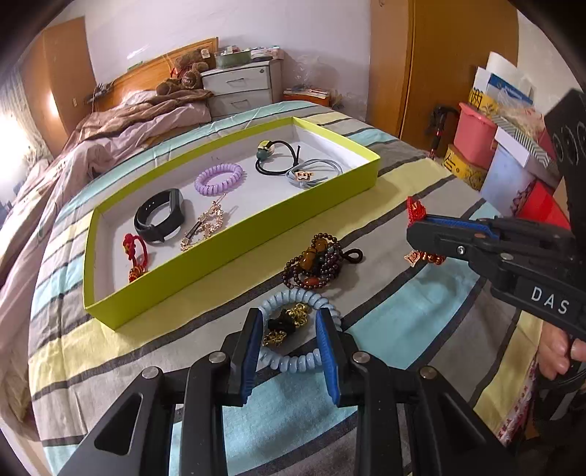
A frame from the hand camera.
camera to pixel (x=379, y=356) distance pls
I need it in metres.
The depth is 0.115 metres.
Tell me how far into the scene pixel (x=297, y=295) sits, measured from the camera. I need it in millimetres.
I'd say 138 millimetres.
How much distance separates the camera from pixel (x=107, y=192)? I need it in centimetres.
The depth is 25.8 centimetres.
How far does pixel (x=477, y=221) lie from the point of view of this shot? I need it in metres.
I'd say 0.105 metres.
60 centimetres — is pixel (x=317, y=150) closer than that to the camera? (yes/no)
Yes.
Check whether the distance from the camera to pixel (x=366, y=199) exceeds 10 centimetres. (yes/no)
Yes.
